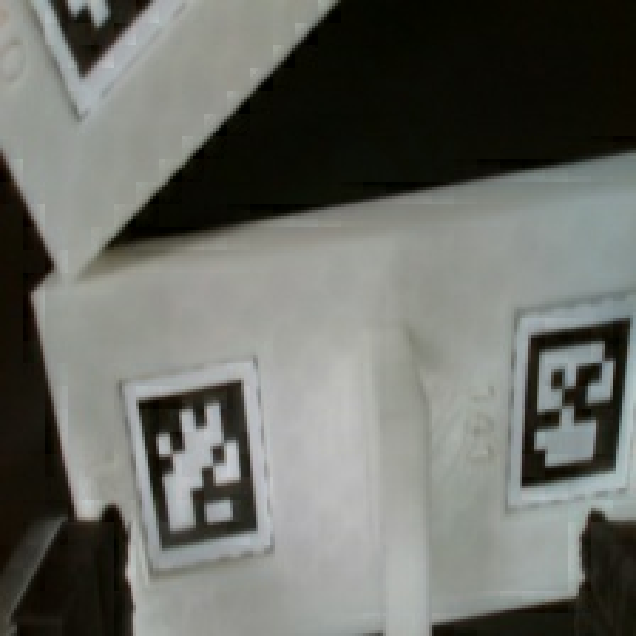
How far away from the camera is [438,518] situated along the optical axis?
0.094 meters

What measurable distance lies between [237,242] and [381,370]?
0.030 m

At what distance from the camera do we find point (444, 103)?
8.7cm

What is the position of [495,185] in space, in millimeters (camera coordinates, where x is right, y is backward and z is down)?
(33, -86, -14)

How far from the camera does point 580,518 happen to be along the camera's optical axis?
96 millimetres

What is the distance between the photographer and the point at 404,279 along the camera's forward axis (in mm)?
82

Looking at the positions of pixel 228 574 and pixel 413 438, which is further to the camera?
pixel 228 574

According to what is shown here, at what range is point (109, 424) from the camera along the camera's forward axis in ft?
0.281

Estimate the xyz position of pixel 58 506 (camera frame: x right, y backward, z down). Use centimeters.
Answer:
(-6.1, -10.3, 2.5)

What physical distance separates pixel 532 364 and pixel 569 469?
0.017 m

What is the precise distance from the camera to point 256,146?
0.283 ft

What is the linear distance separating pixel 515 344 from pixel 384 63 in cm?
3.9

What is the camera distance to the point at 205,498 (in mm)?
90

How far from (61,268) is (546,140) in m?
0.091

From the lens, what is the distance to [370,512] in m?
0.093

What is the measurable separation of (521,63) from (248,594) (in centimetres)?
8.1

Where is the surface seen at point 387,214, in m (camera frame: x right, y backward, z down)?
(0.012, -0.084, -0.010)

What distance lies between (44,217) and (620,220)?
0.101 meters

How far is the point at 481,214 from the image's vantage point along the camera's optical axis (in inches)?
3.18
